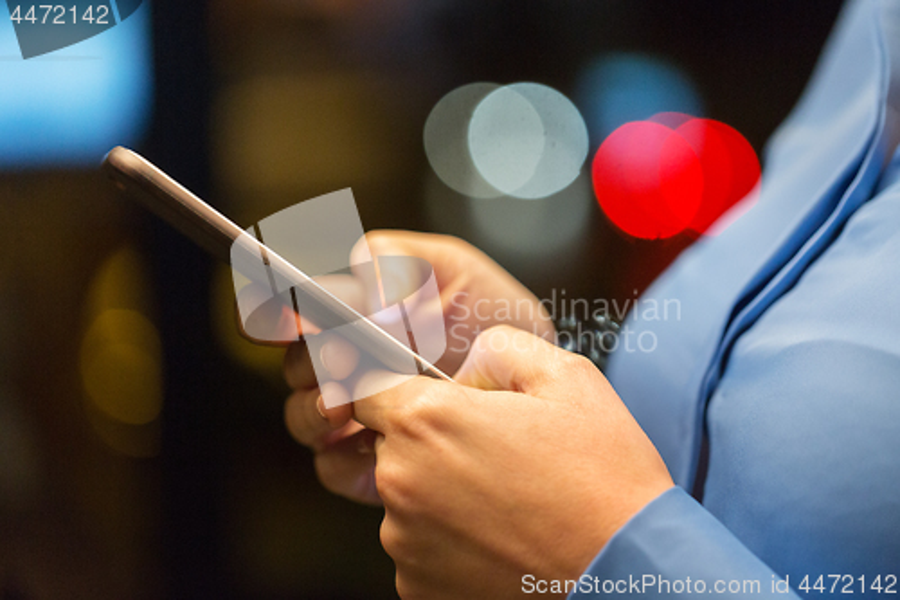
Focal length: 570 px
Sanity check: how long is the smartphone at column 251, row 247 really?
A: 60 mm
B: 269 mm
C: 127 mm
C
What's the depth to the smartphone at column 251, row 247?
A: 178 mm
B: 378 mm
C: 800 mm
A
